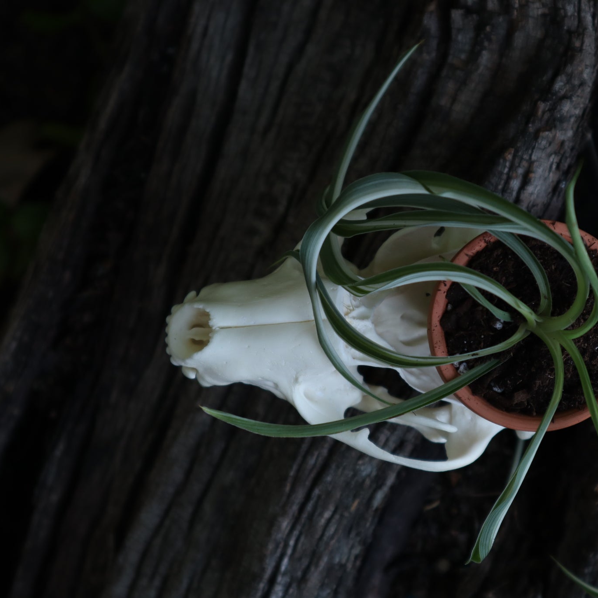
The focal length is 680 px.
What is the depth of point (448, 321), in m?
0.25
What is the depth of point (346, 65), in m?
0.34
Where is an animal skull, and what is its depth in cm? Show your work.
Pixel: (298, 359)
Edges: (171, 313), (529, 434)
Size in the image = √((529 − 171)² + (434 − 313)²) = 378 px
Actual size ≈ 14.3 cm
Distance = focal length × actual size / size in the image = 680 × 14.3 / 378 = 25.7 cm
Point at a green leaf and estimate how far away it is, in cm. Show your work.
Pixel: (354, 419)
Edges: (209, 413), (500, 362)
Size in the image = √((500 − 209)² + (413 − 362)²) = 295 px
Actual size ≈ 9.6 cm
Distance = focal length × actual size / size in the image = 680 × 9.6 / 295 = 22.1 cm
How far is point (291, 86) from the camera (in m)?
0.34
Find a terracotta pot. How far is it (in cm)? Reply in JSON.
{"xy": [562, 416], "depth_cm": 24.5}
